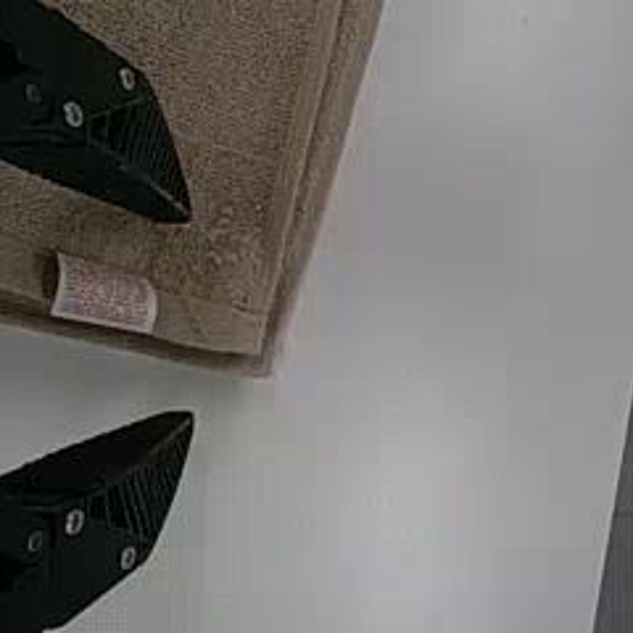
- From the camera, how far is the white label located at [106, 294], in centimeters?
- 16.3 centimeters.
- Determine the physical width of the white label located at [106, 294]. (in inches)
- 0.7 inches.
